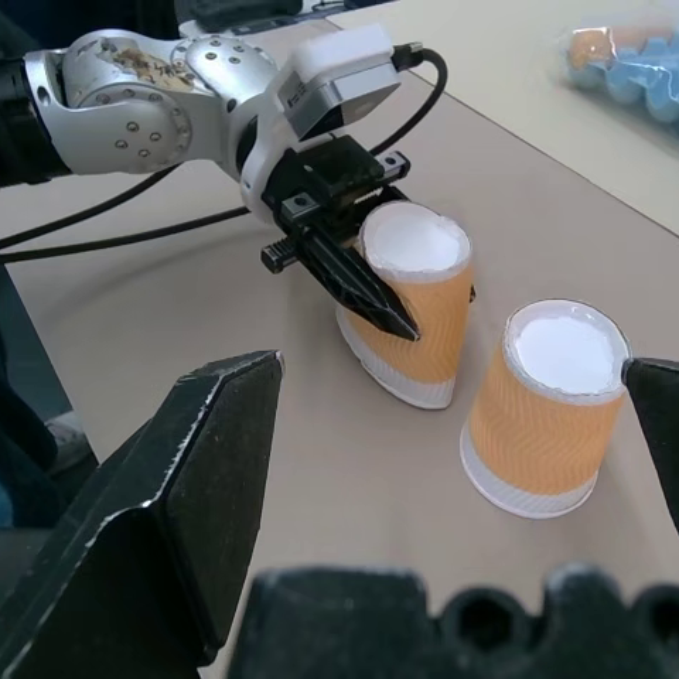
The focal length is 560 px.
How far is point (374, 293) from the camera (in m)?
0.259
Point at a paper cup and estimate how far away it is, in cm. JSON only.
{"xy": [538, 430], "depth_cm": 22.9}
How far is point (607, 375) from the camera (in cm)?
21.9
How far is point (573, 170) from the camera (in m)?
0.454
